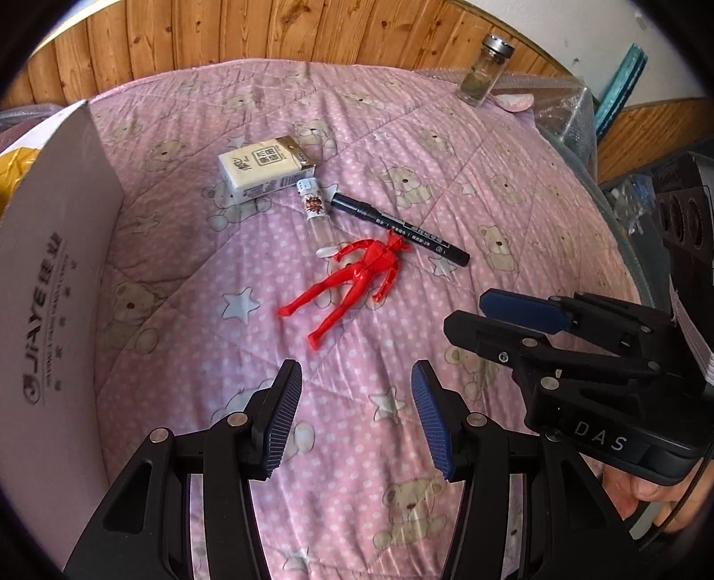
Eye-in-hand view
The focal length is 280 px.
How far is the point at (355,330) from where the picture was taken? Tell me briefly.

196 mm.

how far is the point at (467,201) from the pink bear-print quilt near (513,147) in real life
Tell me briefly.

About 274 mm, straight-line.

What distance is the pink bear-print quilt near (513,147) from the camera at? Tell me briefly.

The camera is 408 mm from the pink bear-print quilt near (513,147).

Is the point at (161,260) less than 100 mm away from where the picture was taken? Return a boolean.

False

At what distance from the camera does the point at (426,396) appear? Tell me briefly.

95 mm from the camera.

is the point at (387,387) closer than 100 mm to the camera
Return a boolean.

False

